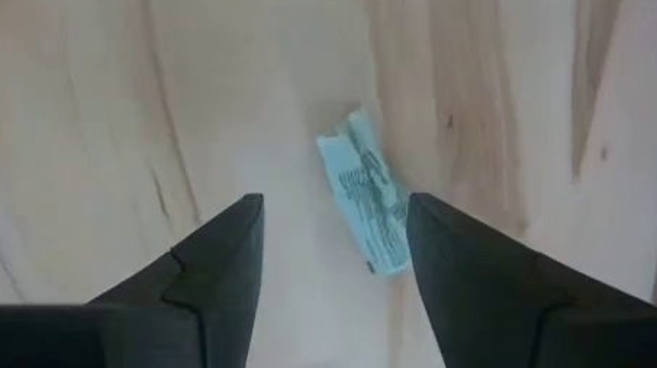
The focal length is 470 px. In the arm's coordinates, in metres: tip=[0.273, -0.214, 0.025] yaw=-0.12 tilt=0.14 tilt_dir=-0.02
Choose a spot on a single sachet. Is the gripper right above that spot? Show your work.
Single sachet: pixel (363, 207)
Going straight down, the gripper lands at: (308, 151)
Error right in the image ≈ 0.015 m
Error up in the image ≈ -0.016 m
Image right, in the arm's axes = (cos(yaw), sin(yaw)) = (cos(-0.12), sin(-0.12)) = (0.993, -0.120)
Image up, in the arm's axes = (-sin(yaw), cos(yaw)) = (0.120, 0.993)
Move = error right × image right + error up × image up = 0.015 × (0.993, -0.120) + (-0.016) × (0.120, 0.993) = (0.013, -0.018) m
New position = tip + move = (0.273, -0.214) + (0.013, -0.018) = (0.286, -0.232) m
Length of the move = √(0.013² + (-0.018)²) = 0.022 m
Lined up (within 0.02 m)? 0.022 ≥ 0.02, so no
